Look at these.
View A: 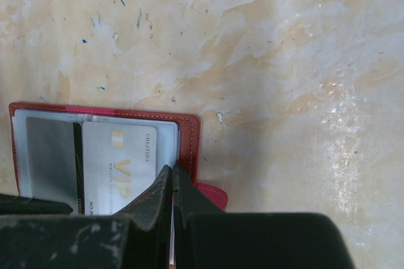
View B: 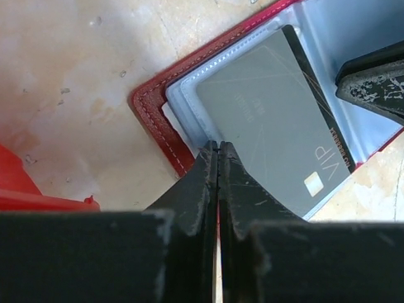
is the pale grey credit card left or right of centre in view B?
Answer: right
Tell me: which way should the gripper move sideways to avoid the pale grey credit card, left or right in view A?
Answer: right
